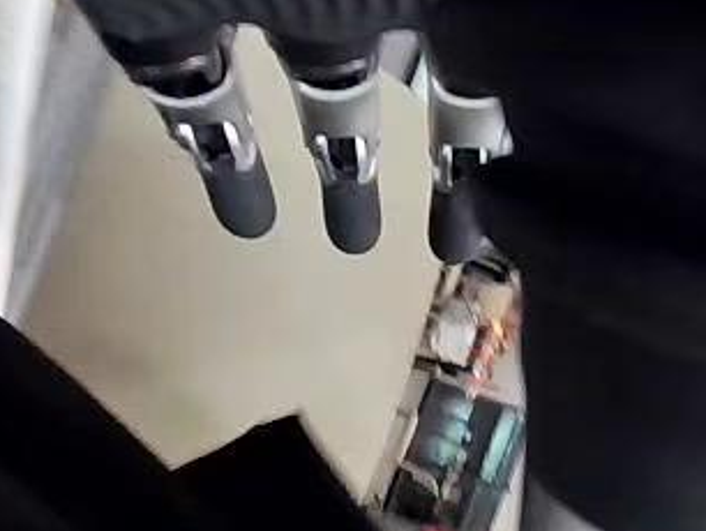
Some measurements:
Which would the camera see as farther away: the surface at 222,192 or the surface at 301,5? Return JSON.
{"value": "surface at 222,192"}

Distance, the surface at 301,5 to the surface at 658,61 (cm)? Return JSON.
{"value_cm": 4.1}

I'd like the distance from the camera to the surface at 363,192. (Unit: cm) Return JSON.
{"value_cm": 18.1}

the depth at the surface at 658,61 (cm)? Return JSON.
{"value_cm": 4.6}

